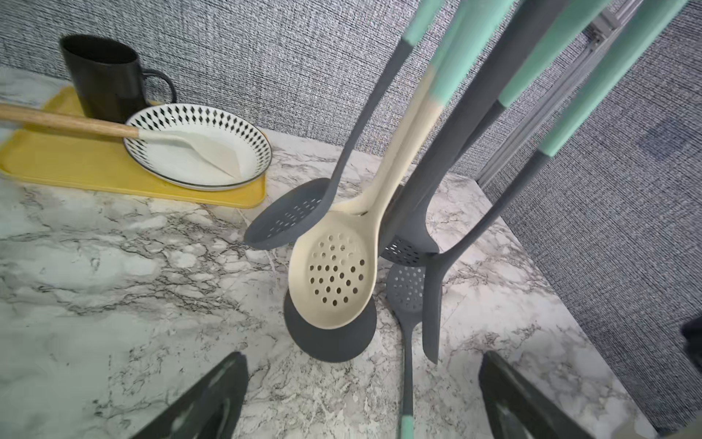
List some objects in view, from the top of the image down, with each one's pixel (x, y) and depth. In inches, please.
- black mug: [108, 76]; 13.2 in
- beige slotted spoon: [217, 154]; 16.5 in
- patterned white plate: [181, 166]; 14.7 in
- beige slotted spoon: [332, 267]; 9.2 in
- gray slotted spoon: [404, 293]; 15.9 in

